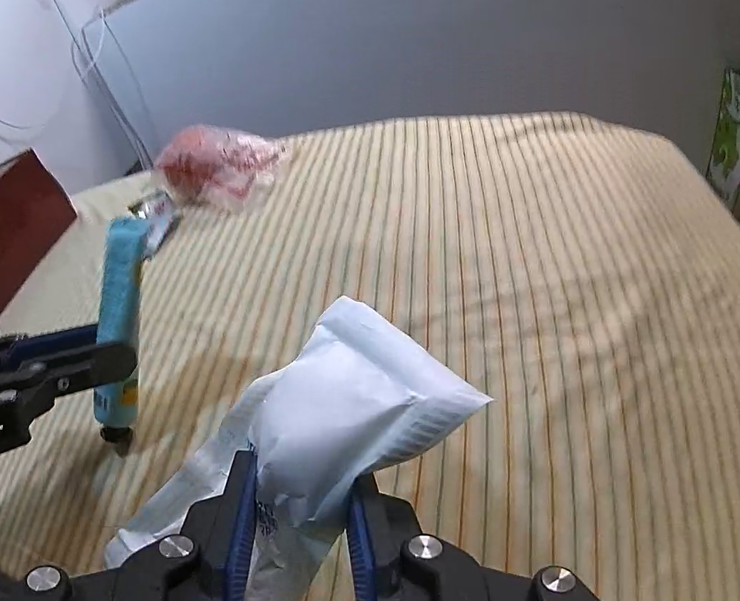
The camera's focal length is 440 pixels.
Operator: Please tell me the depth of point x=490, y=45 as seen from the camera. Give it in inches.
Robot: 23.3 inches.
Operator: distance camera the striped bedspread at x=547, y=283
Give it in inches. It may not be in the frame, in which case answer 'none'.
Robot: 8.9 inches.
Operator: Which is closer to where the photo was taken from, the white padded pouch at x=355, y=419 or point x=184, y=342? It may not be in the frame, in which case answer 'none'.
Robot: The white padded pouch at x=355, y=419.
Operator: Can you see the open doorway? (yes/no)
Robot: No.
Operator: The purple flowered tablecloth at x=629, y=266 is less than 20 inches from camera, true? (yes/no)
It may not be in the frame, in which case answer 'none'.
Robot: none
